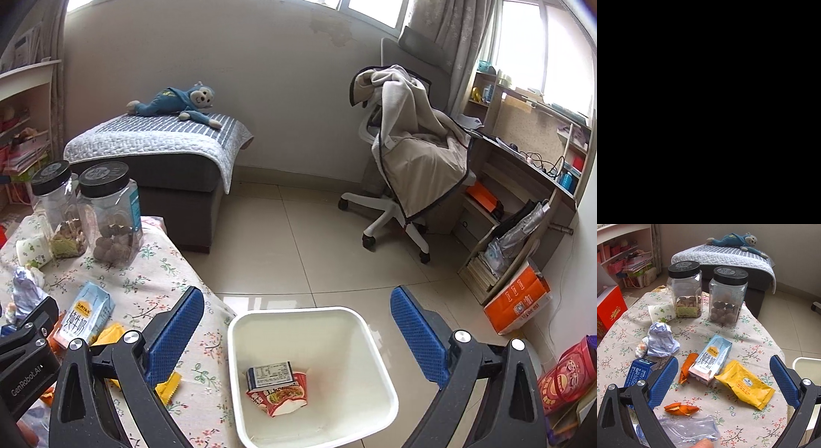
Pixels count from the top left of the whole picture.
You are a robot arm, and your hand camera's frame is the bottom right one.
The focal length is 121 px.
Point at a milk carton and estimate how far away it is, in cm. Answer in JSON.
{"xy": [711, 358], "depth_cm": 26.7}
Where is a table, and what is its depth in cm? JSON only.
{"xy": [753, 332], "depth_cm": 37.8}
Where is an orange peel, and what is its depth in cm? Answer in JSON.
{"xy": [687, 367], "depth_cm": 24.9}
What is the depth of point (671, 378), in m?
0.090
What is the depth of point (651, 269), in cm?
100.3
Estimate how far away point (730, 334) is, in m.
0.350
